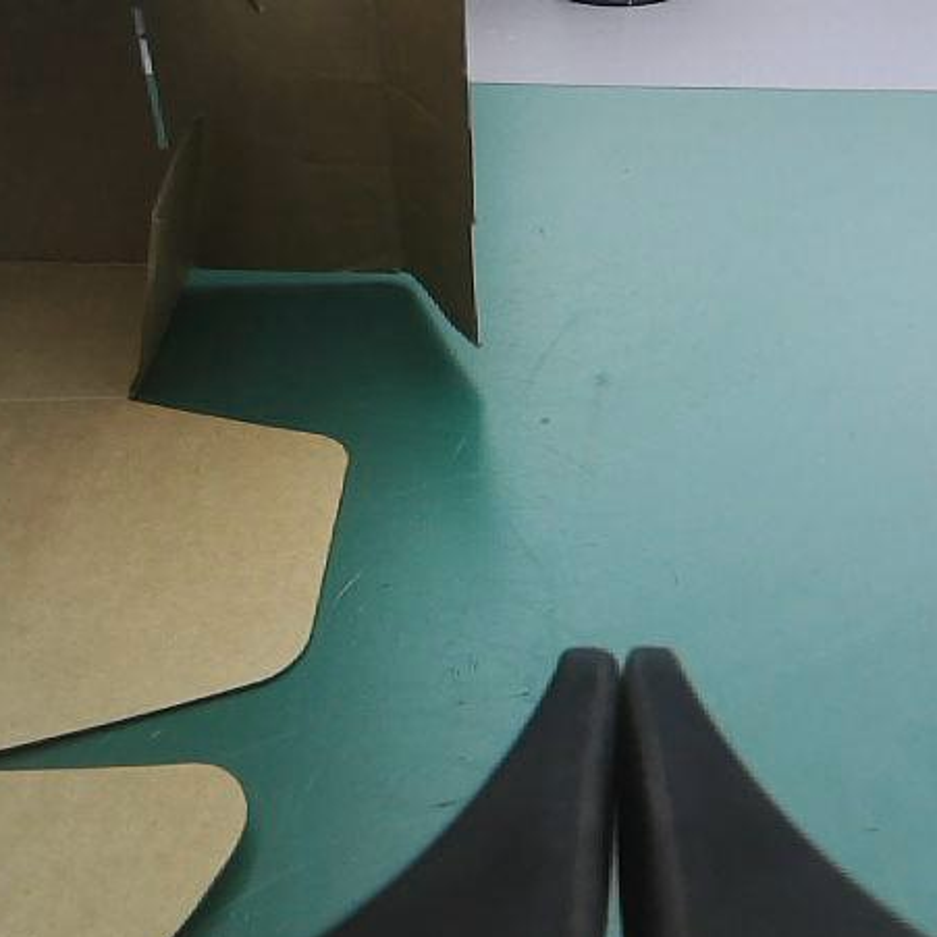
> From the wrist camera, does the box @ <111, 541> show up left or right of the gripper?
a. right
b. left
b
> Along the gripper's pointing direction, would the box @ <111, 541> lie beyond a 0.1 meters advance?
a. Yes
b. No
a
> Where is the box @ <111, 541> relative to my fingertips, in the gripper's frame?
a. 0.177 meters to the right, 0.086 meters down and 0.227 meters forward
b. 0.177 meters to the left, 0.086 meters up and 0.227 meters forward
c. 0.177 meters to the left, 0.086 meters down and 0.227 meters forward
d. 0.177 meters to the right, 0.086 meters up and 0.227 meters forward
c
